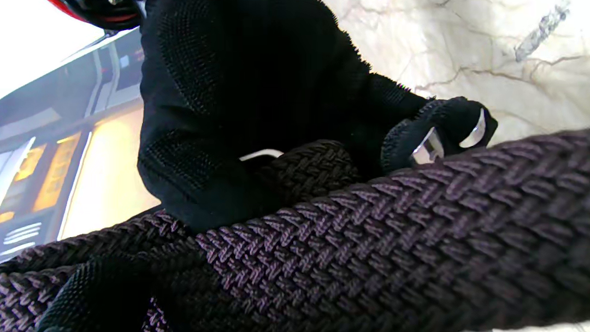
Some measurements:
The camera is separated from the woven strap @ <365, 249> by 5.3 centimetres.
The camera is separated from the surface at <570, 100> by 15.8 centimetres.
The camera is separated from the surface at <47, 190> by 63.1 centimetres.
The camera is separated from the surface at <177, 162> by 8.6 centimetres.
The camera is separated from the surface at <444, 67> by 25.7 centimetres.
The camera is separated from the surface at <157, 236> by 7.7 centimetres.
